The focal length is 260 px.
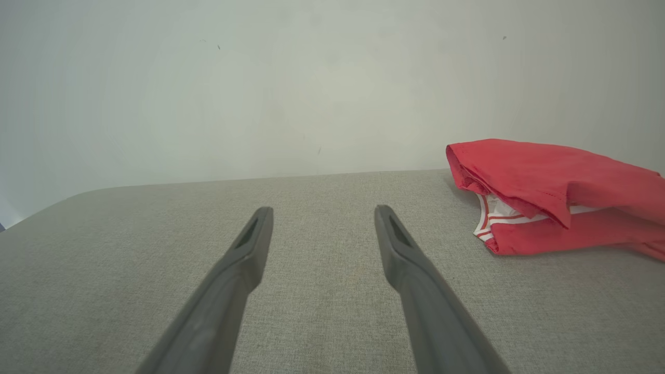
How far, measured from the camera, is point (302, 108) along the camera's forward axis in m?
0.582

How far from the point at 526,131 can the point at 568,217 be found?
44.3 centimetres

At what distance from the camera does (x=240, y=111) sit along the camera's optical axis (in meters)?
0.599

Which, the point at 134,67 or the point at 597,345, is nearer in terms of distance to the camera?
the point at 597,345

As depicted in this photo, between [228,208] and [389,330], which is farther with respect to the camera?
[228,208]

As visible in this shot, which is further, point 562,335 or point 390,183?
point 390,183

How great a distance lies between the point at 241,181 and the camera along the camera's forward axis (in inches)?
18.65

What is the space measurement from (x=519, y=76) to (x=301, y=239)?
55.5 centimetres

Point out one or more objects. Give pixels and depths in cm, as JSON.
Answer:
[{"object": "garment", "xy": [556, 195], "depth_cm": 20.8}]

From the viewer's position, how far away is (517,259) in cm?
23.8

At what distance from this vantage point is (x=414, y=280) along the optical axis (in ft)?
0.248

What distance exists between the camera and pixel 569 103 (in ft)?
1.692

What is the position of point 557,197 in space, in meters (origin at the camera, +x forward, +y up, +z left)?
(0.207, 0.007, -0.187)

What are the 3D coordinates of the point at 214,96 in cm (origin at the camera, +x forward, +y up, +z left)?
(59.0, 25.4, 27.4)

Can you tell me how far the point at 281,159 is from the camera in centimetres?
64.2

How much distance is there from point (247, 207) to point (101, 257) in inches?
7.05

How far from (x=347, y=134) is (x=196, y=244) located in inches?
16.37

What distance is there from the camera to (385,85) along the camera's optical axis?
1.778 ft
